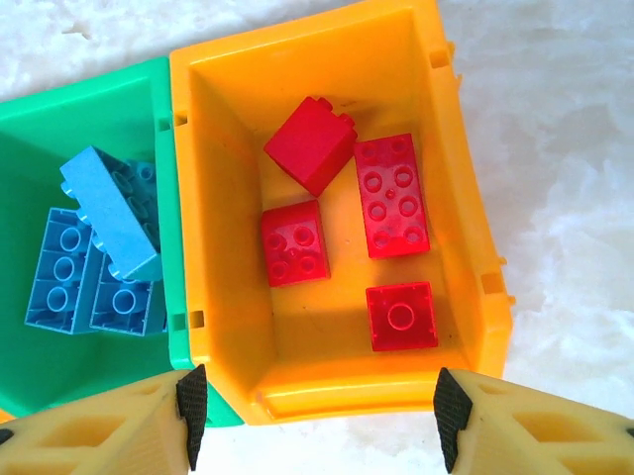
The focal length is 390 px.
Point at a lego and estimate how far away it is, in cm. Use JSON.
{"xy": [311, 147], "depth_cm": 20.4}
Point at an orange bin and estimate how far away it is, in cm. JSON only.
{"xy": [287, 353], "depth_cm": 22.6}
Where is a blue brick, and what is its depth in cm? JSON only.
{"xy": [113, 190], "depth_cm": 17.7}
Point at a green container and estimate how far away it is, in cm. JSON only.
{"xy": [117, 113], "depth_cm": 19.6}
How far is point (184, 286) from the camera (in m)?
0.163
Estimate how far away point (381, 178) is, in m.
0.206
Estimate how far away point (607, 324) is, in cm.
19.5
